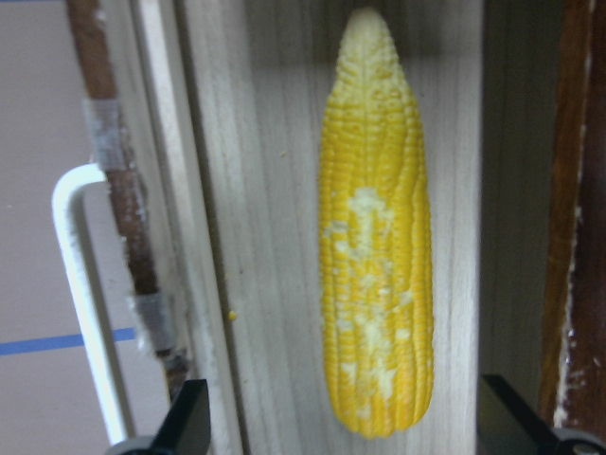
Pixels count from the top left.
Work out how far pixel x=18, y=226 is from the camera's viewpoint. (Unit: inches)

roughly 12.3 in

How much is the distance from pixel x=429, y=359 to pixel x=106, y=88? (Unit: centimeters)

roughly 17.2 cm

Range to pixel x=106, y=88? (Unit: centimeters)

roughly 13.2 cm

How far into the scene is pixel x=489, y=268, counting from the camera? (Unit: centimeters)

roughly 23.7 cm

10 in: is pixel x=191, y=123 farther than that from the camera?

no

